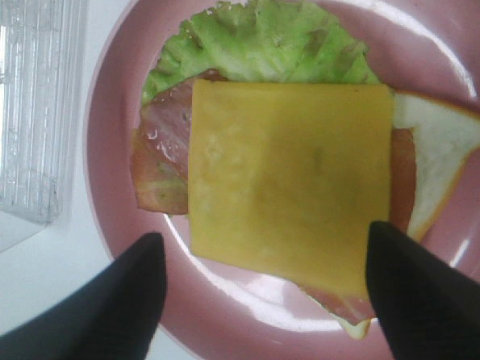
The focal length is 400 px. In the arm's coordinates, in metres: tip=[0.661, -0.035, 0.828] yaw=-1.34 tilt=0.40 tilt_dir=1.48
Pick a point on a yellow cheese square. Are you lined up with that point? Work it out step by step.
Yellow cheese square: at (289, 174)
Spot straight below the gripper: (295, 207)
Gap right in the image ~ -0.004 m
Gap up in the image ~ 0.013 m
Image right, in the arm's axes = (cos(yaw), sin(yaw)) = (cos(-1.34), sin(-1.34)) = (0.229, -0.973)
Image up, in the arm's axes = (-sin(yaw), cos(yaw)) = (0.973, 0.229)
Move = gap right * image right + gap up * image up = -0.004 * (0.229, -0.973) + 0.013 * (0.973, 0.229) = (0.012, 0.007) m
Target = tip + move = (0.661, -0.035) + (0.012, 0.007) = (0.673, -0.028) m
Length of the move = sqrt(0.012**2 + 0.007**2) = 0.014 m
Lined up (within 0.02 m)? 0.014 < 0.02, so yes
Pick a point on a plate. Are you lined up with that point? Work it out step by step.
Plate: at (440, 36)
Spot straight below the gripper: (295, 207)
Gap right in the image ~ 0.046 m
Gap up in the image ~ 0.066 m
Image right, in the arm's axes = (cos(yaw), sin(yaw)) = (cos(-1.34), sin(-1.34)) = (0.229, -0.973)
Image up, in the arm's axes = (-sin(yaw), cos(yaw)) = (0.973, 0.229)
Move = gap right * image right + gap up * image up = 0.046 * (0.229, -0.973) + 0.066 * (0.973, 0.229) = (0.075, -0.030) m
Target = tip + move = (0.661, -0.035) + (0.075, -0.030) = (0.736, -0.065) m
Length of the move = sqrt(0.075**2 + (-0.030)**2) = 0.081 m
Lined up (within 0.02 m)? 0.081 >= 0.02, so no
